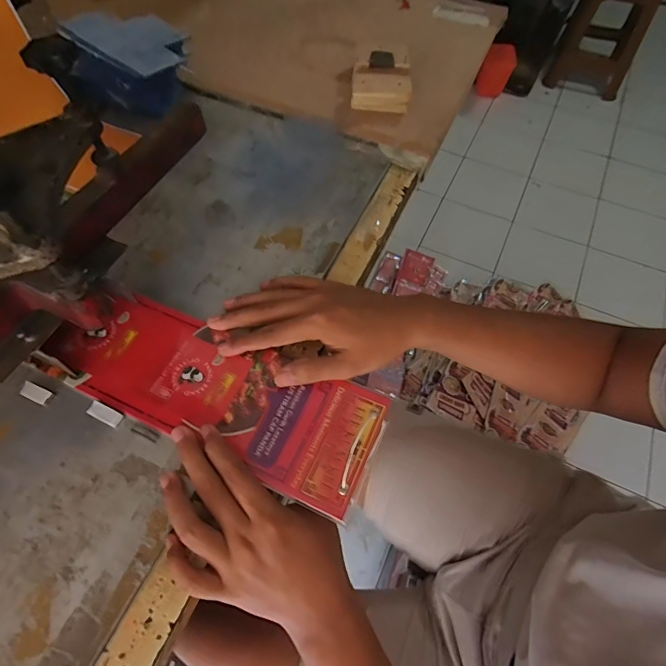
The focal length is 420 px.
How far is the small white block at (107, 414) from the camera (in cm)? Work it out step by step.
Edge pixels: (89, 406), (120, 423)
Physical size ≈ 3.0 cm
Size in the image = √((120 - 89)² + (423 - 406)²) = 35 px
Depth = focal length · physical size / size in the image = 420 · 3.0 / 35 = 36.0 cm
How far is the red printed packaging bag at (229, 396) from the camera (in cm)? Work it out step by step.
Edge pixels: (64, 313), (368, 458)
Physical size ≈ 29.9 cm
Size in the image = √((368 - 64)² + (458 - 313)²) = 337 px
Depth = focal length · physical size / size in the image = 420 · 29.9 / 337 = 37.3 cm
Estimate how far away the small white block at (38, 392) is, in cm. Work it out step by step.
Edge pixels: (22, 386), (49, 400)
Physical size ≈ 2.6 cm
Size in the image = √((49 - 22)² + (400 - 386)²) = 30 px
Depth = focal length · physical size / size in the image = 420 · 2.6 / 30 = 36.4 cm
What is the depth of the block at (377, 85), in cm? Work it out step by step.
Edge pixels: (385, 47), (385, 113)
Physical size ≈ 9.1 cm
Size in the image = 113 - 47 = 66 px
Depth = focal length · physical size / size in the image = 420 · 9.1 / 66 = 57.9 cm
